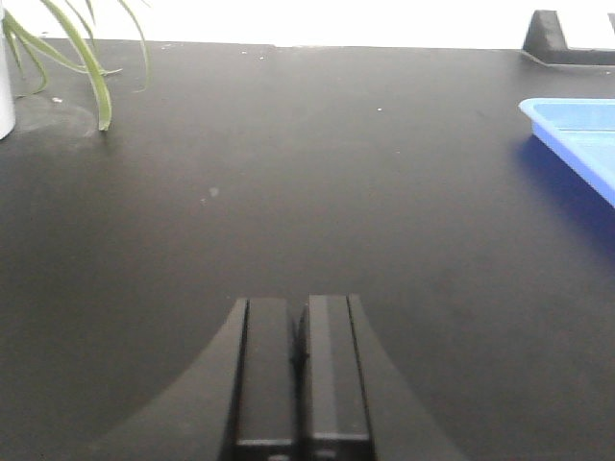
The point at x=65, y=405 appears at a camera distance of 24.4 cm.
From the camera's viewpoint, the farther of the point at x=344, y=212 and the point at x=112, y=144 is the point at x=112, y=144.
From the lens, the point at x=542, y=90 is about 67.0 cm away.
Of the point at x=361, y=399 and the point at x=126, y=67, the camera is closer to the point at x=361, y=399.
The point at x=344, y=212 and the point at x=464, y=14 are 60.4 cm apart.
